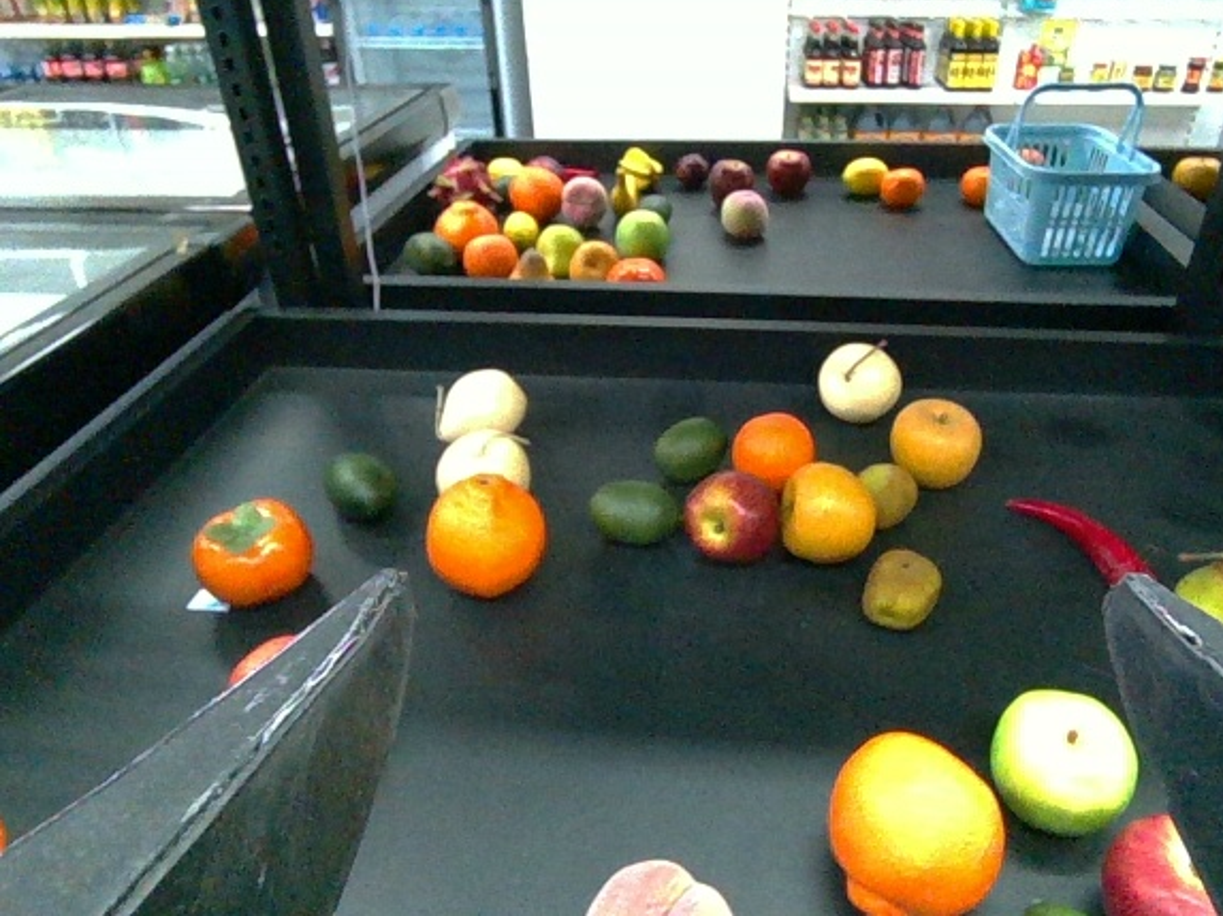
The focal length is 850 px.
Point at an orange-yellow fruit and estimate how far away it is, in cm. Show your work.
Location: (831, 511)
Endpoints: (829, 464), (829, 564)
Apparent size = 564 - 464 = 100 px
Physical size: about 8.7 cm
Depth = focal length * physical size / apparent size = 850 * 8.7 / 100 = 73.9 cm
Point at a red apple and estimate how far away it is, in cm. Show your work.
Location: (731, 515)
Endpoints: (684, 516), (777, 516)
Apparent size = 777 - 684 = 93 px
Physical size: about 8.0 cm
Depth = focal length * physical size / apparent size = 850 * 8.0 / 93 = 73.1 cm
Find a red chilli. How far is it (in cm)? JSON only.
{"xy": [1078, 534], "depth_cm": 74.9}
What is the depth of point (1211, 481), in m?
0.839
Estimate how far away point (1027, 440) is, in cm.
90.7
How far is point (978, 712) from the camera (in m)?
0.602
